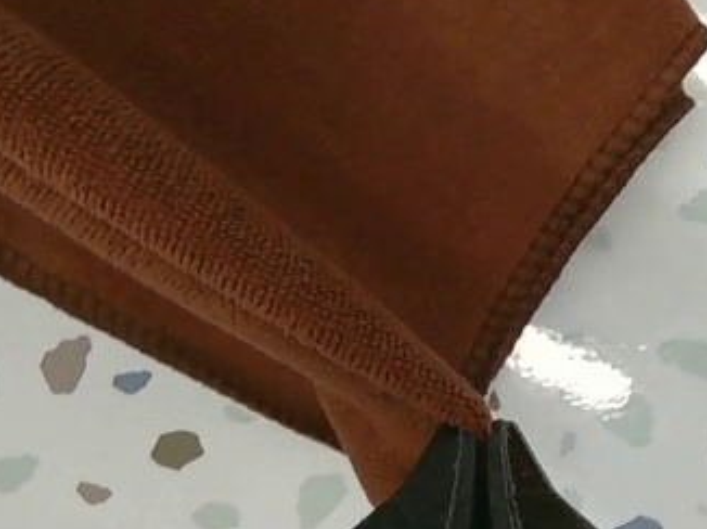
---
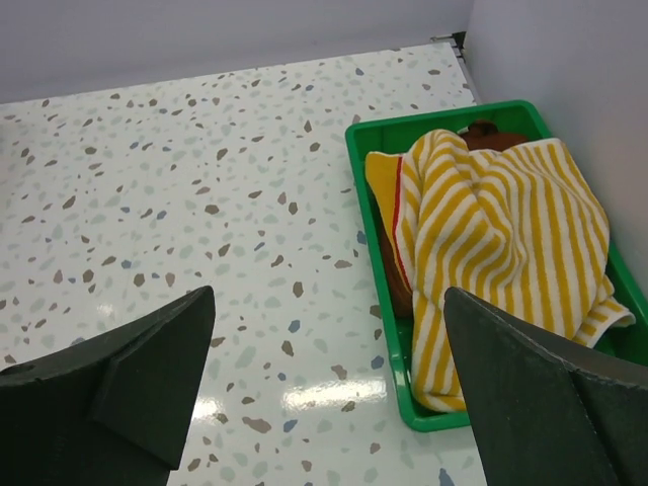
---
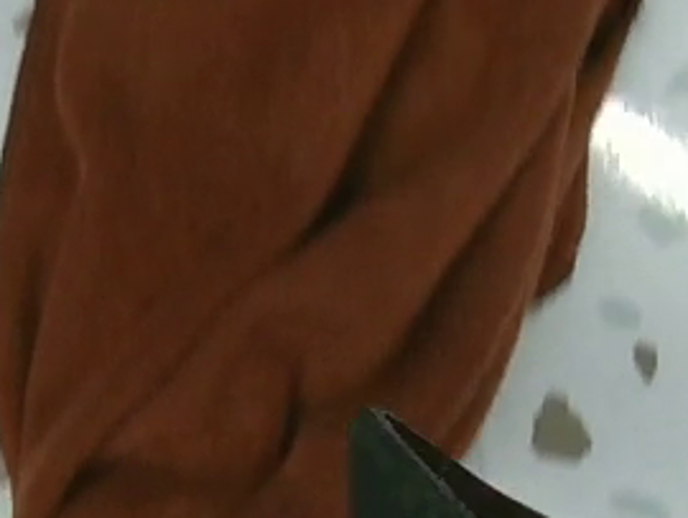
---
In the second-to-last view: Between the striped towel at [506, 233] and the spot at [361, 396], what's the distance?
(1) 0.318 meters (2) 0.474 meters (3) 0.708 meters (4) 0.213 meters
(4) 0.213 meters
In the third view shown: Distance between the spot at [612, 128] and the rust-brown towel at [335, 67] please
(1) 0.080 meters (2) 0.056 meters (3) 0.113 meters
(1) 0.080 meters
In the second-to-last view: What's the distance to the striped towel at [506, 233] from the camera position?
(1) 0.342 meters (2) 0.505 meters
(1) 0.342 meters
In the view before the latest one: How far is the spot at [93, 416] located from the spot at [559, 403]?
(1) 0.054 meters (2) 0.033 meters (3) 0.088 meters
(3) 0.088 meters
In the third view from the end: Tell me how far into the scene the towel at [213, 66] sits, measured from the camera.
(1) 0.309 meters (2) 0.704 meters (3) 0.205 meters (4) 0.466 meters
(3) 0.205 meters
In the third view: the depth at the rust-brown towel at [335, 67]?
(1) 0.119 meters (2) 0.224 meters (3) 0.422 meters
(2) 0.224 meters
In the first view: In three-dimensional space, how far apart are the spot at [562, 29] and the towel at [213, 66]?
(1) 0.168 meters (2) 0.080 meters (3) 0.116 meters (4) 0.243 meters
(2) 0.080 meters
